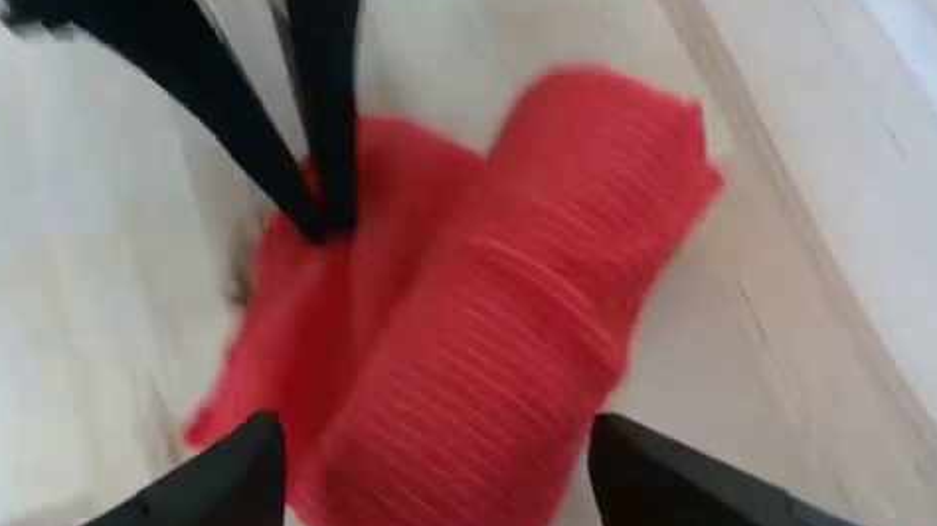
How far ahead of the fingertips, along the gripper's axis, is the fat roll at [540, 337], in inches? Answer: approximately 0.2 in
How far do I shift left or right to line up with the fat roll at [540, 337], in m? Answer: right 0.015 m
